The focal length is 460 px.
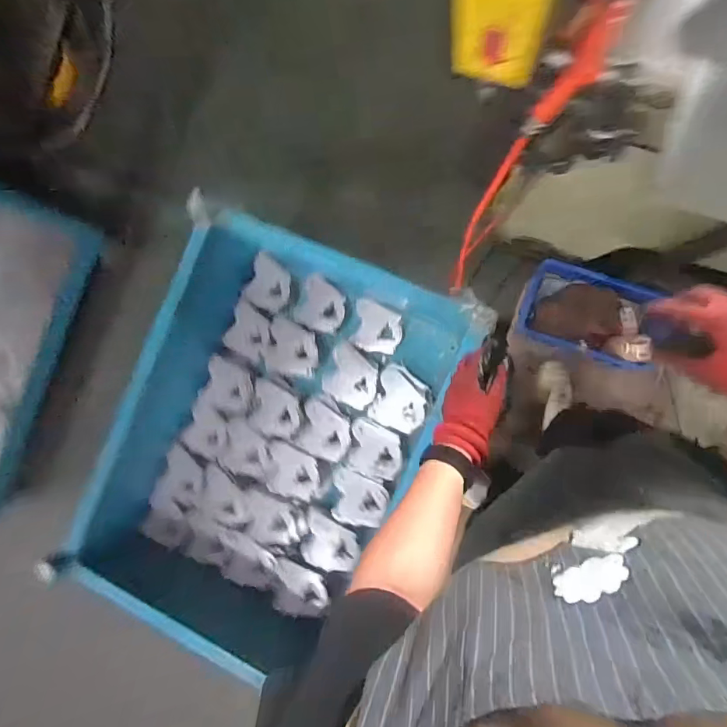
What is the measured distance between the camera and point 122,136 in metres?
1.763

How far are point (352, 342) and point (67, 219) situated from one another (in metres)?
1.113

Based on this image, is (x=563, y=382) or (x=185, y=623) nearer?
(x=563, y=382)

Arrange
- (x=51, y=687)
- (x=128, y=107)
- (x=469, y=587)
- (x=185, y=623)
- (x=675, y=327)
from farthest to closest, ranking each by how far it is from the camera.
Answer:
(x=128, y=107)
(x=185, y=623)
(x=51, y=687)
(x=675, y=327)
(x=469, y=587)

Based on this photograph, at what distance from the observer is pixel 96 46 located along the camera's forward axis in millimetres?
1720

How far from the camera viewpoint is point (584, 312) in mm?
1136

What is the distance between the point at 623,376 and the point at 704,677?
3.656 feet

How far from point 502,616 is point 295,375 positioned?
1.072 meters

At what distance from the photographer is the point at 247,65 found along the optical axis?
4.524 ft

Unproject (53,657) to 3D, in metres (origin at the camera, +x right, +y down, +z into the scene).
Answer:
(-0.675, 0.640, 1.026)

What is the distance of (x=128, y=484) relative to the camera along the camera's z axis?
1185 mm

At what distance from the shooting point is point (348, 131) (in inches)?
58.91

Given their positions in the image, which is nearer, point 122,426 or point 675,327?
point 675,327

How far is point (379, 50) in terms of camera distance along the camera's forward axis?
141.3cm

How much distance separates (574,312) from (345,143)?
0.922 m

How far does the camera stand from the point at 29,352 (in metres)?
1.580

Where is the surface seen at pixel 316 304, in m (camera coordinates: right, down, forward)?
(-0.131, -0.166, 1.290)

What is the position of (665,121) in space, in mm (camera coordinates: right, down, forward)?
(317, -254, 469)

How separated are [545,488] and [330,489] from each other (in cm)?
73.2

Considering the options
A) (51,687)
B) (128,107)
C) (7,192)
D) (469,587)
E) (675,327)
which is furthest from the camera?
(128,107)

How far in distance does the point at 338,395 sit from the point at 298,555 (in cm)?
45.6

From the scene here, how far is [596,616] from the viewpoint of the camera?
24.8 cm
